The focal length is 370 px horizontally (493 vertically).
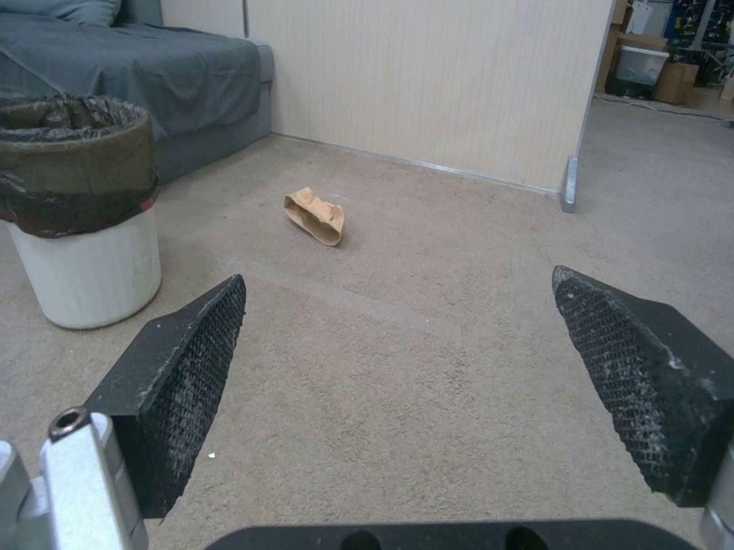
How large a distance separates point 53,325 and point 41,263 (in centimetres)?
10.5

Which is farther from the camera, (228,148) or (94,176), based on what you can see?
(228,148)

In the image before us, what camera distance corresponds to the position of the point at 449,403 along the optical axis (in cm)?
58.8

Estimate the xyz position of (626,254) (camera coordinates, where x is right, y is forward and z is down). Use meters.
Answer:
(0.727, 1.026, -0.052)

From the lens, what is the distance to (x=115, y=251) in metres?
0.62

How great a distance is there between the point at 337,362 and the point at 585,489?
1.265 ft

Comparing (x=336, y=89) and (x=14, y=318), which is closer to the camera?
(x=14, y=318)

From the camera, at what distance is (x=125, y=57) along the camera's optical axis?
3.054 feet

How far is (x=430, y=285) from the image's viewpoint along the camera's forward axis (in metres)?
0.84

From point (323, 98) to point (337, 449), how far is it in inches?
48.33

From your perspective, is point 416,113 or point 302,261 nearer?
point 302,261

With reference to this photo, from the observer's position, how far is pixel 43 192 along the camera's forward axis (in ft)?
1.75

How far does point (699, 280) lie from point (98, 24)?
2023 mm

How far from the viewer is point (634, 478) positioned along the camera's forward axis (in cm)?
50.3

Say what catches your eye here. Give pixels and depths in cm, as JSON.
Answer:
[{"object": "brown paper bag", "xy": [315, 217], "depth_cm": 95.5}]

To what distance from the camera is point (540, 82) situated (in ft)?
3.91

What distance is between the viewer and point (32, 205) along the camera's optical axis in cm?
53.7

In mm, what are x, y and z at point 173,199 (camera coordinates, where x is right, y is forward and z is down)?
(-565, 1079, -176)
